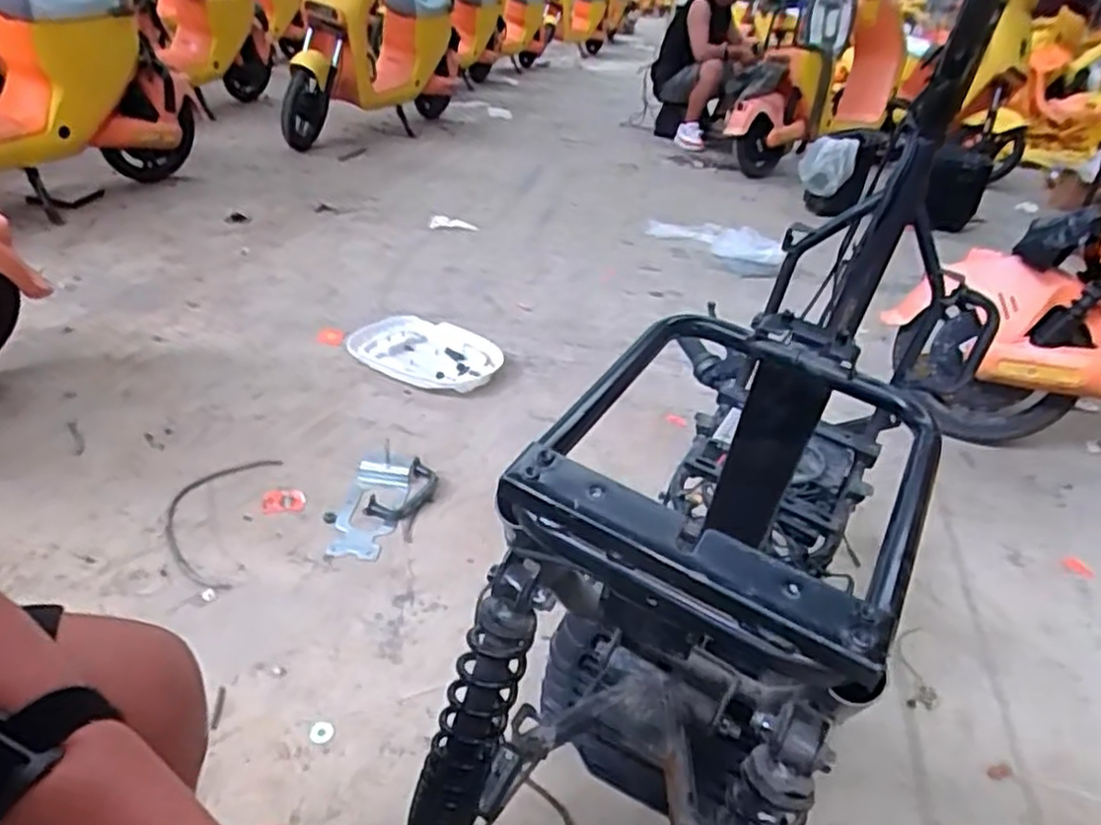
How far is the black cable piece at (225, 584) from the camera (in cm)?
124.1
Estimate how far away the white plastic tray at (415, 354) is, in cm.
178.4
